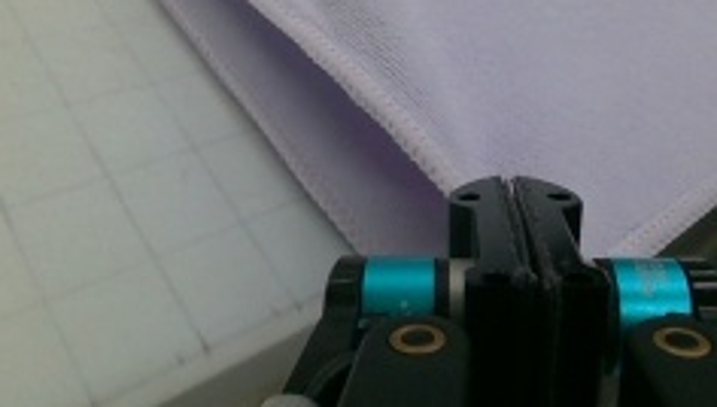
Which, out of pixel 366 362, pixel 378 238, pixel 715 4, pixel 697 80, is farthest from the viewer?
pixel 715 4

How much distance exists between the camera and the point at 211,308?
0.137 m

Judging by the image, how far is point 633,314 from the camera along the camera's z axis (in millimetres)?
77

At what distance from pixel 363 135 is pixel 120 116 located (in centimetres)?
5.7

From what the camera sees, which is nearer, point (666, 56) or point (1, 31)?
point (1, 31)

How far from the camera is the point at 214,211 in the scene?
0.152 meters

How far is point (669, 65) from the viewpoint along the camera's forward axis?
0.202 meters

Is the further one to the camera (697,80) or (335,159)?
(697,80)

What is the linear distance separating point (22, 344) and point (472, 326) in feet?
0.290

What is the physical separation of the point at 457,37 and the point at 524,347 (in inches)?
5.24

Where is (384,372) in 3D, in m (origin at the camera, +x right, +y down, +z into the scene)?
(0.003, 0.017, 0.066)

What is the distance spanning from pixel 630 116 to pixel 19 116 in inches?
6.15

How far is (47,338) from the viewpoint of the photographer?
5.05 inches

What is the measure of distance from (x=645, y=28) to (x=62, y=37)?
0.577ft

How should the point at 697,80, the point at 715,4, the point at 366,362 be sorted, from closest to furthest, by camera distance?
the point at 366,362, the point at 697,80, the point at 715,4

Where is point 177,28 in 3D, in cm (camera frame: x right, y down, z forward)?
(-4.8, -4.8, 18.7)

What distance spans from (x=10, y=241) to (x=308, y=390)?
93mm

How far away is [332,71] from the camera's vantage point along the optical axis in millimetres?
162

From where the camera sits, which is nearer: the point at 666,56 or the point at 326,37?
the point at 326,37

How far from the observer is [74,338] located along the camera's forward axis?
0.423ft

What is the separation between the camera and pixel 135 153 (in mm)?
158

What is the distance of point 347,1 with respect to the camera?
191 mm

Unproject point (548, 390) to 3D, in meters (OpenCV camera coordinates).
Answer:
(0.023, 0.022, 0.076)
